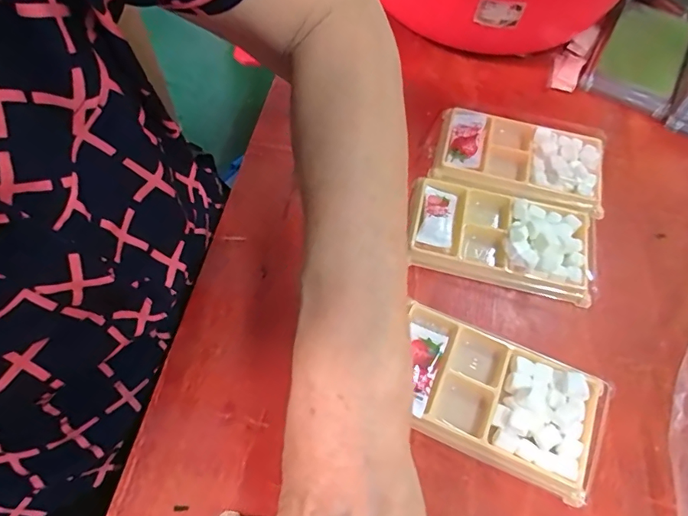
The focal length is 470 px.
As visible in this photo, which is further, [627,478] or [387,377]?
[627,478]

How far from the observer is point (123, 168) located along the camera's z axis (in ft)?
0.827

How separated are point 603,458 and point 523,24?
0.336 metres

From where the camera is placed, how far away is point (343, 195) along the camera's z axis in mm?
210

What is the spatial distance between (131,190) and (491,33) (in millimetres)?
324

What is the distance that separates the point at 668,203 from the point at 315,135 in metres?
0.310

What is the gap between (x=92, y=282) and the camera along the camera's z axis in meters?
0.231

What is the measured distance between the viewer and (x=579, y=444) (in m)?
0.273

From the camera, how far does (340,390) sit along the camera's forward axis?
182mm

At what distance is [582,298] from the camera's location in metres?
0.327

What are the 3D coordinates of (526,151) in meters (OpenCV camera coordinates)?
(0.149, -0.087, 0.383)

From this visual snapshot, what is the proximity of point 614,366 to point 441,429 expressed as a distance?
0.420 feet

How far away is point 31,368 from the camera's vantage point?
23.4cm

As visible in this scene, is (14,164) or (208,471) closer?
(14,164)

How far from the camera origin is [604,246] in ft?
1.151

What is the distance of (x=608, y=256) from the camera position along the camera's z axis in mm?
348

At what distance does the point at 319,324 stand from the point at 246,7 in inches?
6.05

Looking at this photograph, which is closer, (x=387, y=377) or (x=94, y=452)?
(x=387, y=377)

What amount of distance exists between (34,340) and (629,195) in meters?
0.419

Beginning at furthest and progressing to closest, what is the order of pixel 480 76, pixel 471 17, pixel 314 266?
pixel 480 76, pixel 471 17, pixel 314 266

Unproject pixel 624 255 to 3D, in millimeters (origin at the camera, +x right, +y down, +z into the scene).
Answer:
(208, -2, 347)

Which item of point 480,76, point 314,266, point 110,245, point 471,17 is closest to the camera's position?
point 314,266

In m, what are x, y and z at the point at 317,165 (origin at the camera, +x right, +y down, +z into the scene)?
(-0.012, -0.043, 0.220)
